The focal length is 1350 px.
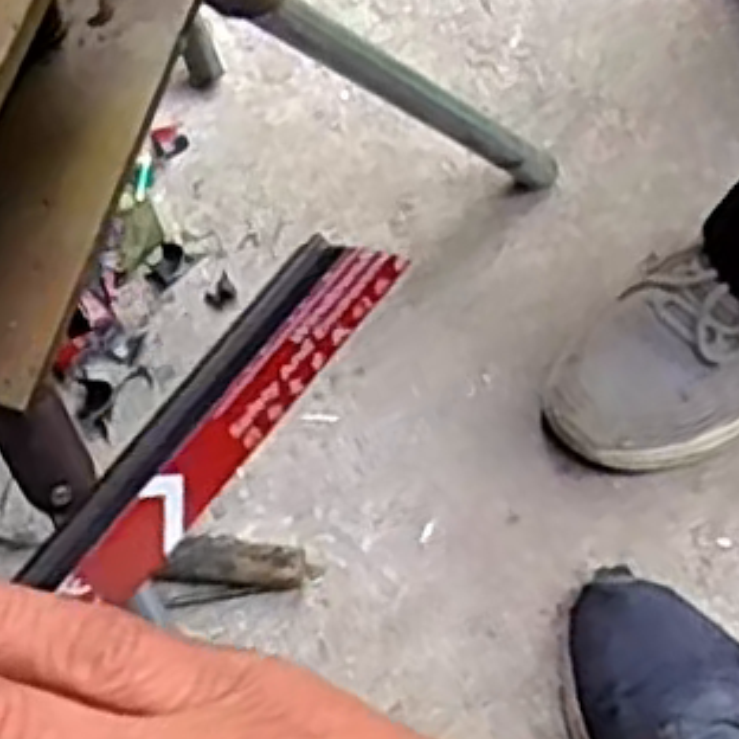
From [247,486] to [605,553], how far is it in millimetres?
221

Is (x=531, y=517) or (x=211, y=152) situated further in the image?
(x=211, y=152)

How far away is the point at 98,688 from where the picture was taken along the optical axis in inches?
9.34

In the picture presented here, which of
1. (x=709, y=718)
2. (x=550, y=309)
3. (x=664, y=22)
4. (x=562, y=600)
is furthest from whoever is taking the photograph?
(x=664, y=22)

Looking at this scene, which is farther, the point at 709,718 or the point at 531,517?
the point at 531,517

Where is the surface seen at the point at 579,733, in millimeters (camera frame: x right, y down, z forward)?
(116, 203, 793)

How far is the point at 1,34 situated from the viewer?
445mm

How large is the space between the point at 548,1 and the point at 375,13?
0.428ft

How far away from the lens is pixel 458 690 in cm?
80.4

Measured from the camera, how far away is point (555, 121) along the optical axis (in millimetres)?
976

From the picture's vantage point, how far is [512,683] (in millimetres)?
805

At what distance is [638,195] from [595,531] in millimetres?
246

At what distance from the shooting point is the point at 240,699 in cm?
24.4

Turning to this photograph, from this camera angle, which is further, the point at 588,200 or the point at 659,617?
the point at 588,200

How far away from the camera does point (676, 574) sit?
84.3 cm

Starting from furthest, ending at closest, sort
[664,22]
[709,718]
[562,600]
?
[664,22], [562,600], [709,718]

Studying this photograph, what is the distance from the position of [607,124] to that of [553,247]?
116 mm

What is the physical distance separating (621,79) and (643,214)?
116 millimetres

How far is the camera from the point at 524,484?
86.4 centimetres

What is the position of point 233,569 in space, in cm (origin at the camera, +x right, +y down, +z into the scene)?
(-8.0, 11.7, 80.3)

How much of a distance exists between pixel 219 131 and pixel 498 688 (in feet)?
1.404

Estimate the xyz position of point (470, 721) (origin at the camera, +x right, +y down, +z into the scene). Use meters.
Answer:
(0.056, 0.199, 0.796)

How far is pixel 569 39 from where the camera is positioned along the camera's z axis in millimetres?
1007
